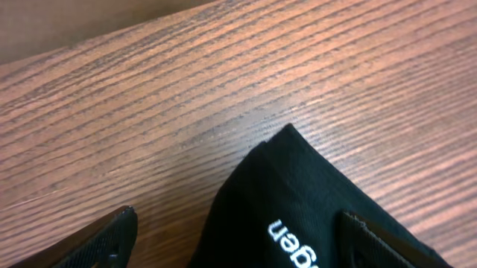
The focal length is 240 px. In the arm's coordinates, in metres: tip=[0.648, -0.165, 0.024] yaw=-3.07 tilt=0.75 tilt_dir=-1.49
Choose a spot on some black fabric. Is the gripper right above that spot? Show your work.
Black fabric: pixel (285, 186)
Where the gripper would land: (237, 219)
Offset right in the picture ≈ 0.020 m
Offset up in the picture ≈ 0.013 m
Picture right, in the arm's axes = (cos(yaw), sin(yaw)) = (cos(-3.07), sin(-3.07)) = (-0.997, -0.072)
Picture up, in the arm's axes = (-sin(yaw), cos(yaw)) = (0.072, -0.997)
Move = offset right × picture right + offset up × picture up = 0.020 × (-0.997, -0.072) + 0.013 × (0.072, -0.997) = (-0.019, -0.014) m
New position = tip + move = (0.648, -0.165) + (-0.019, -0.014) = (0.629, -0.179) m
Distance to move = √((-0.019)² + (-0.014)²) = 0.024 m
Lined up (within 0.02 m)? 0.024 ≥ 0.02, so no
